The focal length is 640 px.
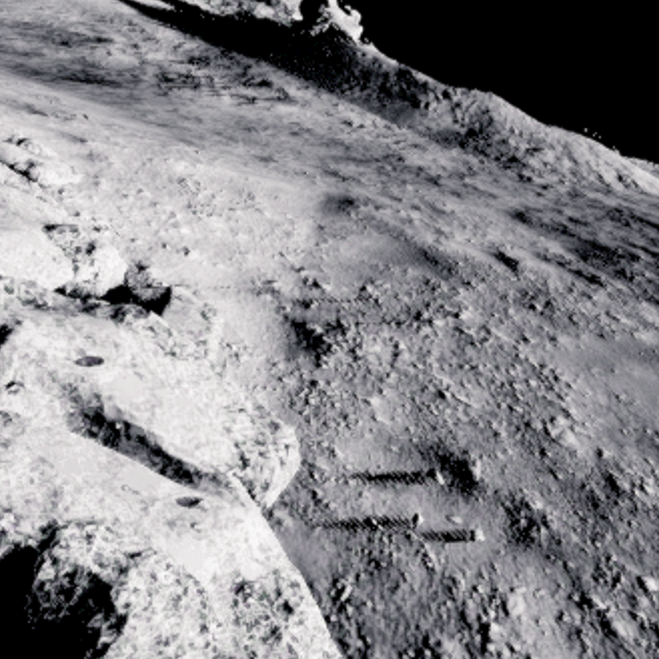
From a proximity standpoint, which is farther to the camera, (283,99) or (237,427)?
(283,99)

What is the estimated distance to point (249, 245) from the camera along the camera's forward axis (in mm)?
4983

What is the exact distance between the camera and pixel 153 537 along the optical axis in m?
1.84

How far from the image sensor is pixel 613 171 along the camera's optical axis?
2665cm

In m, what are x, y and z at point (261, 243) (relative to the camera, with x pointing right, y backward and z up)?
(-0.50, -5.12, 0.70)

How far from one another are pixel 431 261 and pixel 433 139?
60.7 feet

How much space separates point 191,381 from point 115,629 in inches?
37.5

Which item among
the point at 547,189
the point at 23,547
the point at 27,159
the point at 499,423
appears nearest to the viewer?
the point at 23,547

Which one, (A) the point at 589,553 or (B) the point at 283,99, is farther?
(B) the point at 283,99

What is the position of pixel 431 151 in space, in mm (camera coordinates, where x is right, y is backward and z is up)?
(3189, -19092, 5558)

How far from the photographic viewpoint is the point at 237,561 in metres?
1.96

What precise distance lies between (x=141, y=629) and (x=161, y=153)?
5242 mm

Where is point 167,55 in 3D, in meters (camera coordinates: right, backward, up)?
(-6.41, -26.01, 11.16)

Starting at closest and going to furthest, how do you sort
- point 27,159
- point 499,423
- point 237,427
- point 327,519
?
point 237,427 → point 327,519 → point 499,423 → point 27,159

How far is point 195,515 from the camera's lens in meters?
1.98

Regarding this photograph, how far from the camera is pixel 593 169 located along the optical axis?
25.2m

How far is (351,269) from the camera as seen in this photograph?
5.25m

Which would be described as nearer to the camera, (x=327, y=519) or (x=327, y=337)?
(x=327, y=519)

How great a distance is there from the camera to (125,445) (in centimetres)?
223

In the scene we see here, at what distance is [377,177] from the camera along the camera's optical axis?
416 inches

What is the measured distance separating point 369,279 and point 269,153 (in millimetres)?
5552

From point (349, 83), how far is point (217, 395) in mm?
27417

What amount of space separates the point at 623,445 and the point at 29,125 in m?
4.94
